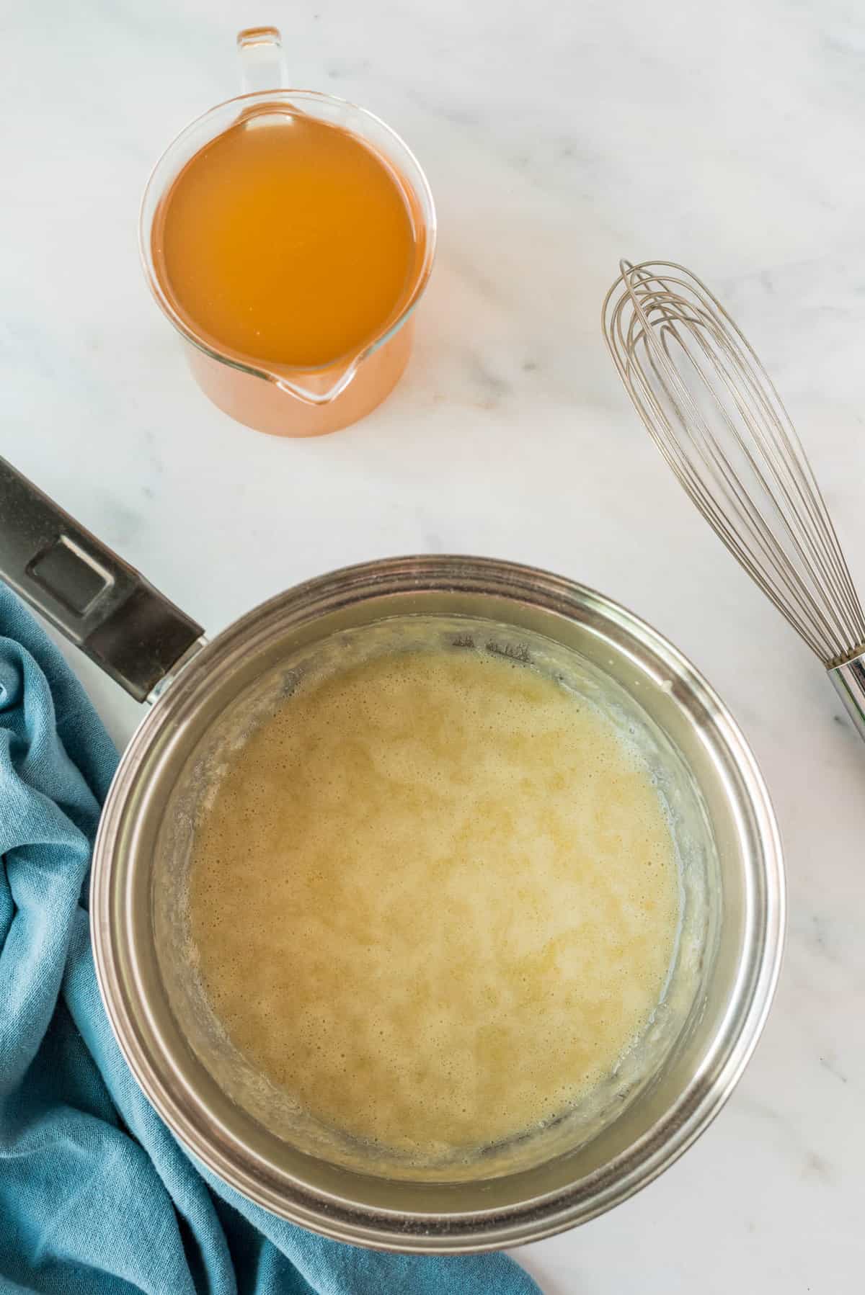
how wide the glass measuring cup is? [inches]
3.6
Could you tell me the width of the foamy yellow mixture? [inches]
6.3
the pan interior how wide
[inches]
7.0
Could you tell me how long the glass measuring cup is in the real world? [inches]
5.1
